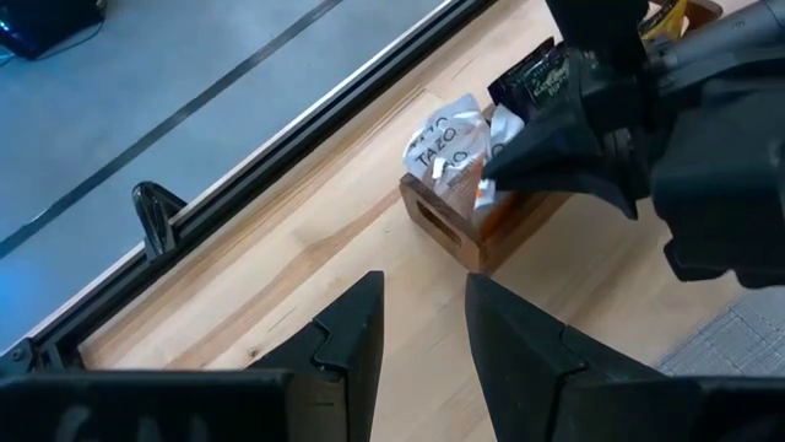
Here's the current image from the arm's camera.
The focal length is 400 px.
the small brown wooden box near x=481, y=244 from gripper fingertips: 14.5 centimeters.
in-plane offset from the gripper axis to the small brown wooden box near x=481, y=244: Right by 4.3 centimeters, then down by 4.1 centimeters.
